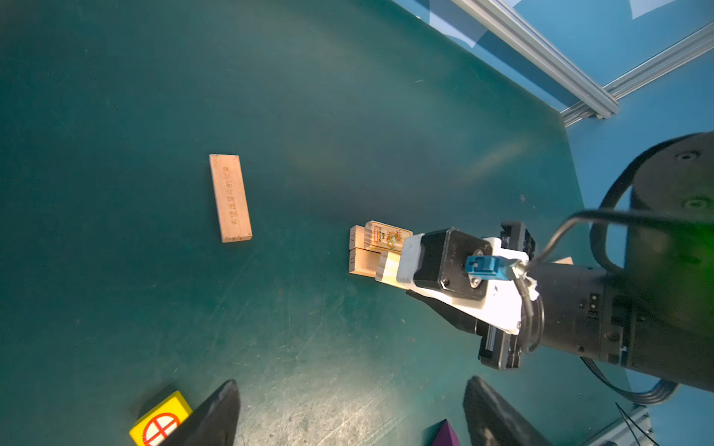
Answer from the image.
Pixel column 97, row 403 sits 173mm from the camera.
The tower @ column 364, row 249 sits 284mm from the camera.
Pixel column 408, row 429 sits 282mm from the camera.
Pixel column 536, row 403 sits 396mm from the camera.
